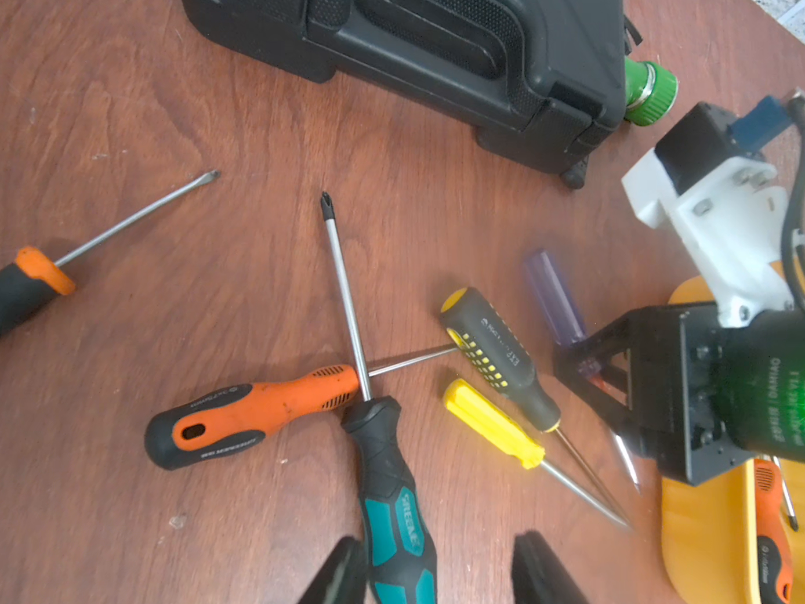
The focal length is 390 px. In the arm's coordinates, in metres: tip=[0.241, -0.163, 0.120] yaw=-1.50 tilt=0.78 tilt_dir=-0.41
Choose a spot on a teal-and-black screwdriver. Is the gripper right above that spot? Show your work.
Teal-and-black screwdriver: at (397, 527)
Spot straight below the gripper: (356, 482)
Offset right in the picture ~ 0.016 m
Offset up in the picture ~ -0.016 m
Picture right, in the arm's axes = (cos(yaw), sin(yaw)) = (cos(-1.50), sin(-1.50)) = (0.071, -0.997)
Picture up, in the arm's axes = (-sin(yaw), cos(yaw)) = (0.997, 0.071)
Move = offset right * picture right + offset up * picture up = 0.016 * (0.071, -0.997) + (-0.016) * (0.997, 0.071) = (-0.015, -0.017) m
Target = tip + move = (0.241, -0.163) + (-0.015, -0.017) = (0.226, -0.180) m
Length of the move = sqrt((-0.015)**2 + (-0.017)**2) = 0.023 m
Lined up (within 0.02 m)? 0.023 >= 0.02, so no
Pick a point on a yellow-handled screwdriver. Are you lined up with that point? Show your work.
Yellow-handled screwdriver: at (492, 421)
Spot straight below the gripper: (356, 482)
Offset right in the picture ~ 0.073 m
Offset up in the picture ~ 0.026 m
Picture right, in the arm's axes = (cos(yaw), sin(yaw)) = (cos(-1.50), sin(-1.50)) = (0.071, -0.997)
Picture up, in the arm's axes = (-sin(yaw), cos(yaw)) = (0.997, 0.071)
Move = offset right * picture right + offset up * picture up = 0.073 * (0.071, -0.997) + 0.026 * (0.997, 0.071) = (0.031, -0.071) m
Target = tip + move = (0.241, -0.163) + (0.031, -0.071) = (0.272, -0.234) m
Length of the move = sqrt(0.031**2 + (-0.071)**2) = 0.077 m
Lined up (within 0.02 m)? 0.077 >= 0.02, so no
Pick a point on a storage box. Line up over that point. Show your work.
Storage box: at (702, 545)
Spot straight below the gripper: (356, 482)
Offset right in the picture ~ 0.209 m
Offset up in the picture ~ -0.045 m
Picture right, in the arm's axes = (cos(yaw), sin(yaw)) = (cos(-1.50), sin(-1.50)) = (0.071, -0.997)
Picture up, in the arm's axes = (-sin(yaw), cos(yaw)) = (0.997, 0.071)
Move = offset right * picture right + offset up * picture up = 0.209 * (0.071, -0.997) + (-0.045) * (0.997, 0.071) = (-0.030, -0.212) m
Target = tip + move = (0.241, -0.163) + (-0.030, -0.212) = (0.211, -0.375) m
Length of the move = sqrt((-0.030)**2 + (-0.212)**2) = 0.214 m
Already lined up (within 0.02 m)? 0.214 >= 0.02, so no
